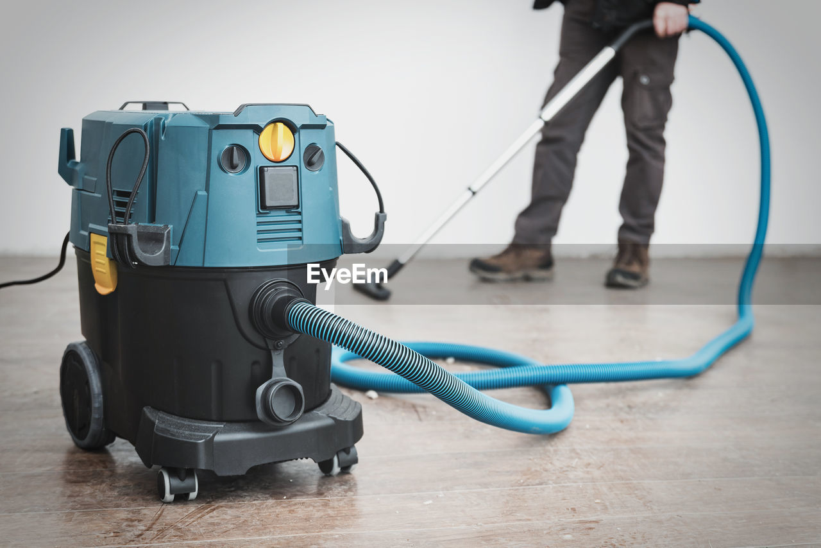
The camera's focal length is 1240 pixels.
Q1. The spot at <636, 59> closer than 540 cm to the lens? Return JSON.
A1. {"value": true}

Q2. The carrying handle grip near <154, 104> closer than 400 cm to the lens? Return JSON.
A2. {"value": true}

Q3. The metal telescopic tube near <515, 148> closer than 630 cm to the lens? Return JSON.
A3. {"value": true}

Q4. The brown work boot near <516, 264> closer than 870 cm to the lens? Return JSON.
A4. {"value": true}

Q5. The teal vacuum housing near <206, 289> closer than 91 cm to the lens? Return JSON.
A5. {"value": false}

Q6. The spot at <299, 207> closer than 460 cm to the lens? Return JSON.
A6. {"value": true}

